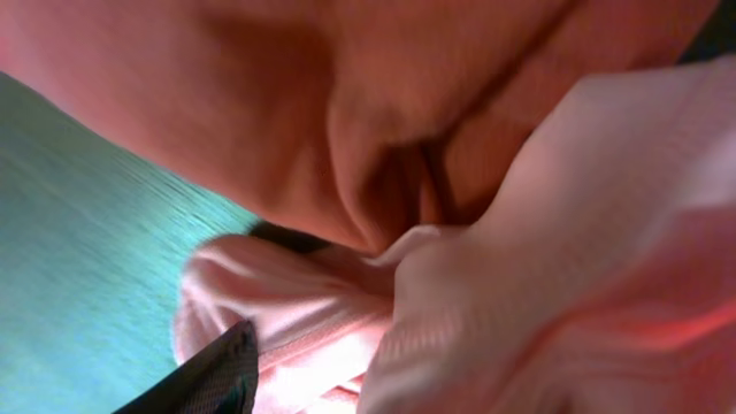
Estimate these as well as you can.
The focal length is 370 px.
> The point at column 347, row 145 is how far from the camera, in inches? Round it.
3
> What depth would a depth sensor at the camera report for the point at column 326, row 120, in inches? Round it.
4
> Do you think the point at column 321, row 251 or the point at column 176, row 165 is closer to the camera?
point at column 176, row 165
